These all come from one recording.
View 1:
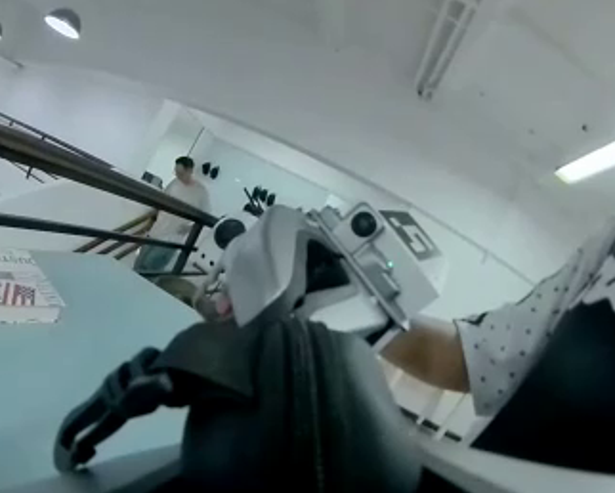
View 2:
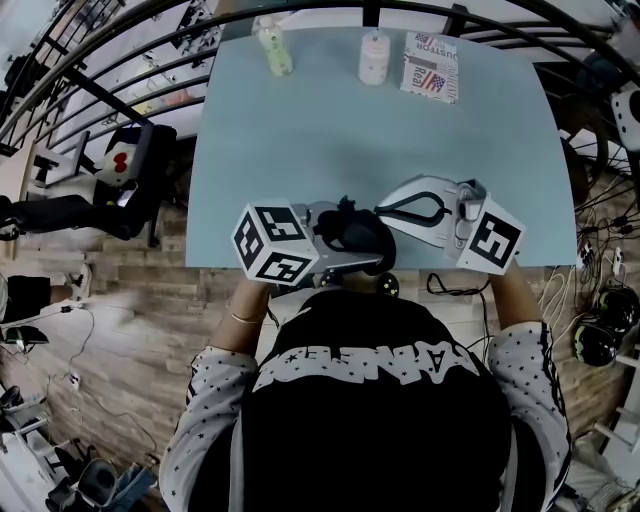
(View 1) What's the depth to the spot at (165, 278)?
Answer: It's roughly 1.49 m from the lens.
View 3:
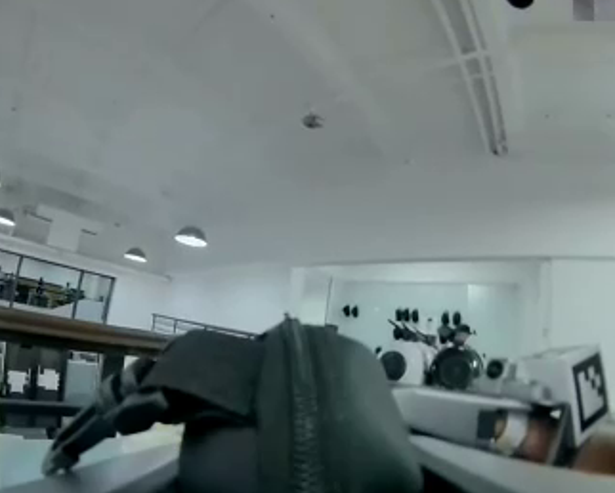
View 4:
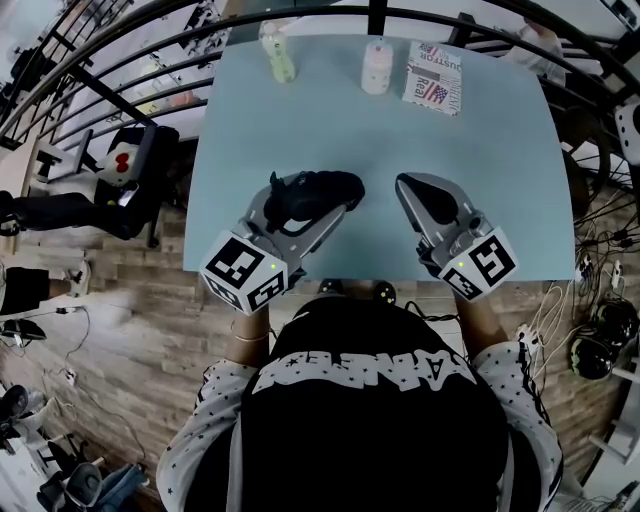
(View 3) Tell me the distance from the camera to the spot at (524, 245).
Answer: Maybe 2.72 m.
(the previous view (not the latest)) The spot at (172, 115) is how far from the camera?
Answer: 3.52 m.
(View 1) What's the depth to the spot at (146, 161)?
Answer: 4.02 m or so.
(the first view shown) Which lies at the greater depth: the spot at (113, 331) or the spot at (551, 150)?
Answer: The spot at (551, 150) sits farther back.
